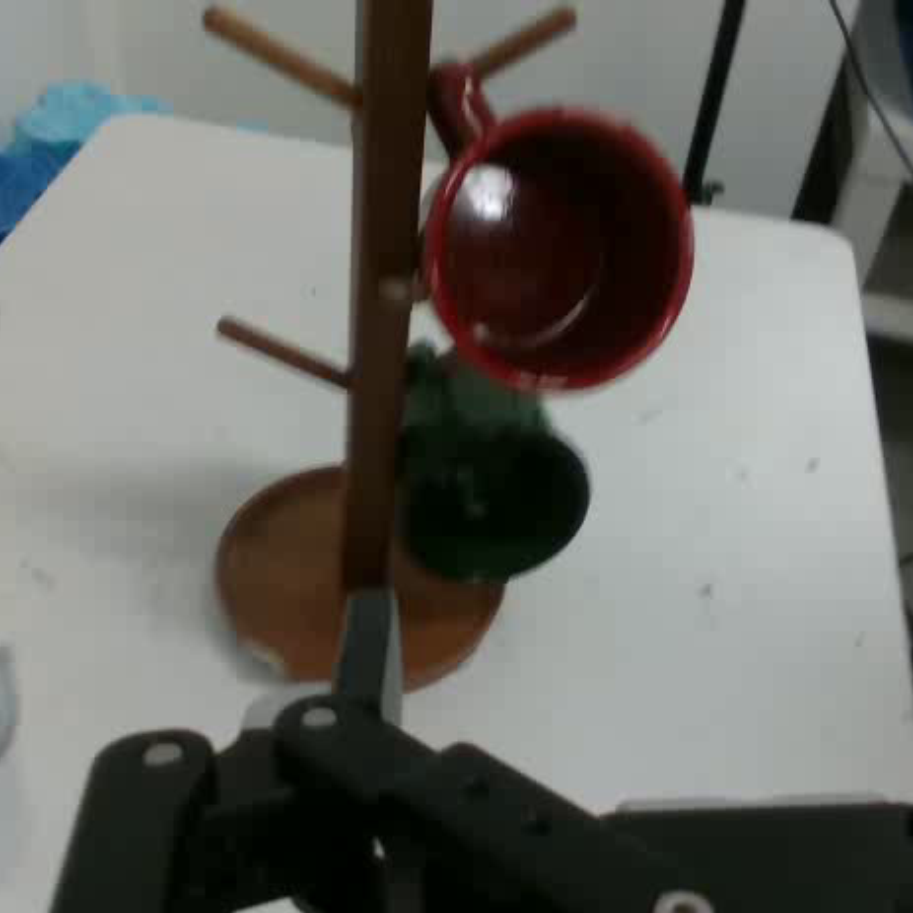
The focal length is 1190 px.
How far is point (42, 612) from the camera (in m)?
0.59
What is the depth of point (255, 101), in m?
1.30
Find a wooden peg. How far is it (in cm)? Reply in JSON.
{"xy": [249, 40], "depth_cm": 38.9}
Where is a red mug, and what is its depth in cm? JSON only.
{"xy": [561, 231], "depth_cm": 46.2}
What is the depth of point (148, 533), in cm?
63.3
